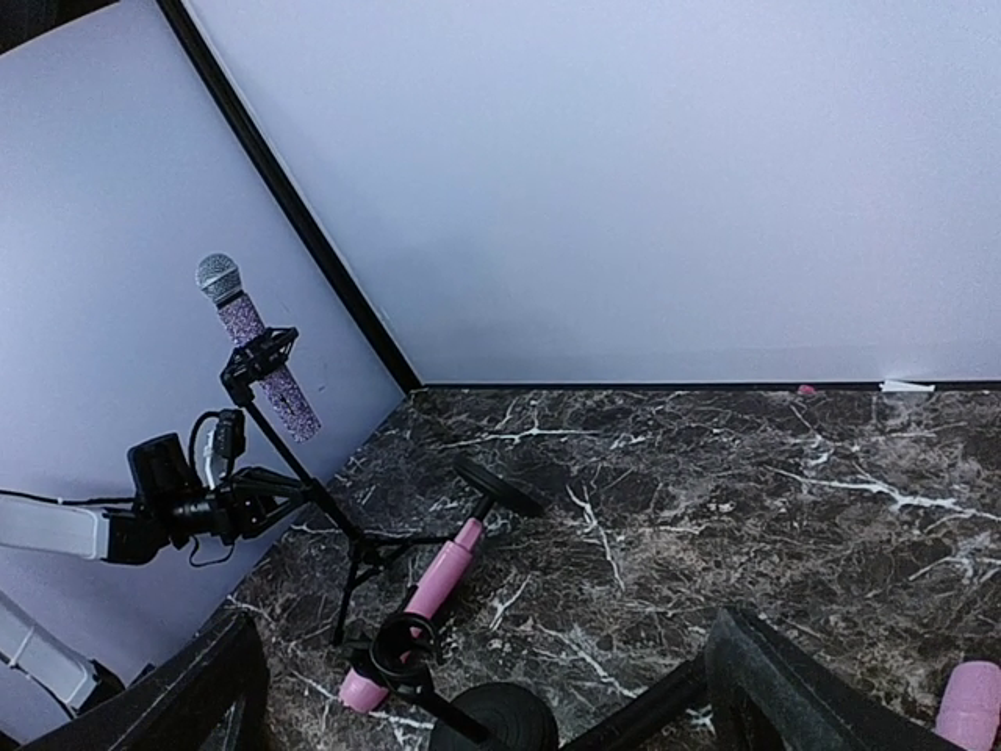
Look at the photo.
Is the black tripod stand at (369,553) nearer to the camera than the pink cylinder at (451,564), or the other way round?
The pink cylinder.

